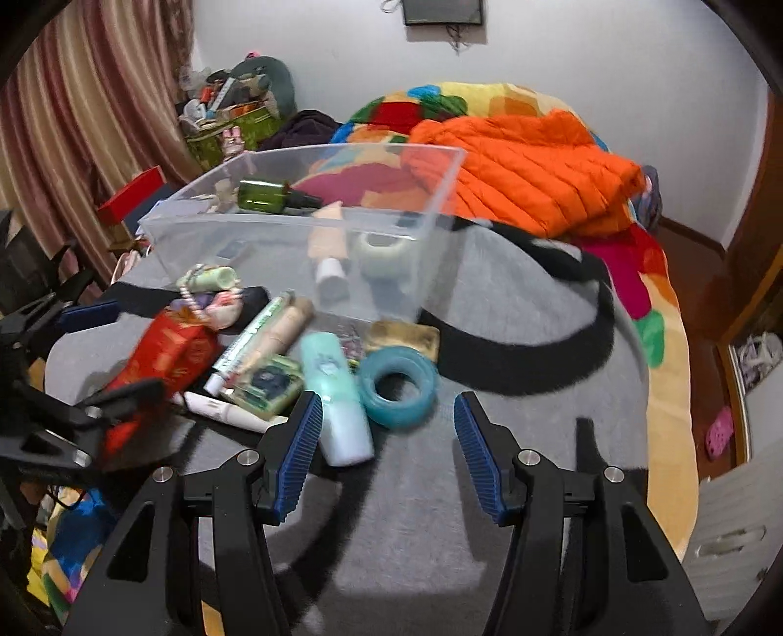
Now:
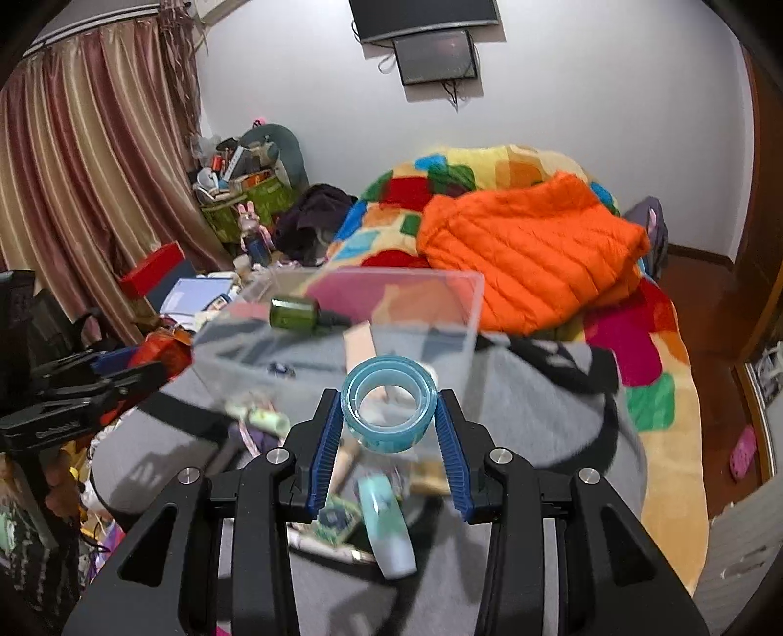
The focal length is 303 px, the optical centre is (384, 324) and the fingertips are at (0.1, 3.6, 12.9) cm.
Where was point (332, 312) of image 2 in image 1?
[302, 193]
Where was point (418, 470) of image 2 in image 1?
[378, 332]
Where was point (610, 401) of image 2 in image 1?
[605, 291]
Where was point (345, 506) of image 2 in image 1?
[285, 366]
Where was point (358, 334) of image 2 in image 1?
[328, 211]
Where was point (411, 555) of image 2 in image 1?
[365, 437]
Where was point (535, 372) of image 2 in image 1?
[520, 251]
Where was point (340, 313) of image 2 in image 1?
[311, 195]
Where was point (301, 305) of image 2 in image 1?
[271, 184]
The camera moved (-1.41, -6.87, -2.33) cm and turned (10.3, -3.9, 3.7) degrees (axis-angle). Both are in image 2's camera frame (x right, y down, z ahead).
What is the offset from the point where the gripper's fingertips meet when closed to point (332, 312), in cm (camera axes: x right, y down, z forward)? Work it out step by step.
In image 1: (302, 193)
Lens distortion: too large to triangulate
Estimated depth: about 34.8 cm
Right of the camera = (x - centre x) * depth / focal length = (332 - 384) * 34.8 / 303 = -6.0 cm
Down from the camera = (y - centre y) * depth / focal length = (312 - 324) * 34.8 / 303 = -1.4 cm
Offset = (right, down, depth) - fingertips = (-6.0, -1.4, 34.8) - (0.1, 3.6, 12.9) = (-6.1, -5.0, 21.9) cm
Is that point where the fingertips would close? no
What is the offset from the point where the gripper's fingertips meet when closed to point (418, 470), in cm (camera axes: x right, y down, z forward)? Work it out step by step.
In image 1: (378, 332)
Lens distortion: too large to triangulate
Estimated depth: about 19.4 cm
Right of the camera: about 2.3 cm
Down from the camera: about 10.2 cm
Offset = (right, down, depth) - fingertips = (2.3, 10.2, 19.4) - (0.1, 3.6, 12.9) = (2.2, 6.6, 6.5) cm
Is that point where the fingertips would close? no
